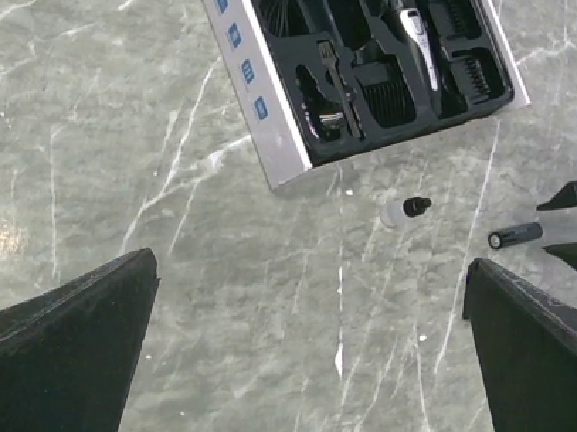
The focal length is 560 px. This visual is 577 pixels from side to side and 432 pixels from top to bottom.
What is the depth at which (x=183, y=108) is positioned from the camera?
1.387ft

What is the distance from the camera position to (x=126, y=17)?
41.6 cm

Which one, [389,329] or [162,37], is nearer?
[162,37]

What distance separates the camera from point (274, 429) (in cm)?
40.6

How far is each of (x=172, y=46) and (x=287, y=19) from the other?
0.096m

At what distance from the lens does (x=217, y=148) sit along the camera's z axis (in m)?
0.429

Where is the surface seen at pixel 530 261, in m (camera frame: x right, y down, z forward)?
(0.255, 0.048, 0.565)

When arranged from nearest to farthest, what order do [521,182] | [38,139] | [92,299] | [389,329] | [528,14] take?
[92,299] < [38,139] < [389,329] < [521,182] < [528,14]

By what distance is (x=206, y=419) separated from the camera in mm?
385

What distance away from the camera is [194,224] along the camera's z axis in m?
0.409

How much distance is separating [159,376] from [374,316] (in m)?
0.181

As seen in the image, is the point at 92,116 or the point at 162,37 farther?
the point at 162,37

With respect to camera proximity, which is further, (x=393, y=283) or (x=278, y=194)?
(x=393, y=283)

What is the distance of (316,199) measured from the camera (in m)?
0.460

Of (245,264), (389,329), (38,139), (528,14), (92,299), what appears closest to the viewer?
(92,299)

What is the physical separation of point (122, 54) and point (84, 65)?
0.095ft

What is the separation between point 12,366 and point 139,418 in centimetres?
30.3

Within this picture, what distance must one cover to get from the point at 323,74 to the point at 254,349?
0.212 meters

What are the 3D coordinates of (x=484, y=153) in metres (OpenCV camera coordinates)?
(0.205, -0.065, 0.565)

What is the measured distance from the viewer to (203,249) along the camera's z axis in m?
0.408

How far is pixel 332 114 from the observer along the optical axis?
41.9cm

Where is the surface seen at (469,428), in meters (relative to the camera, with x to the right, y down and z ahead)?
(0.162, 0.190, 0.486)
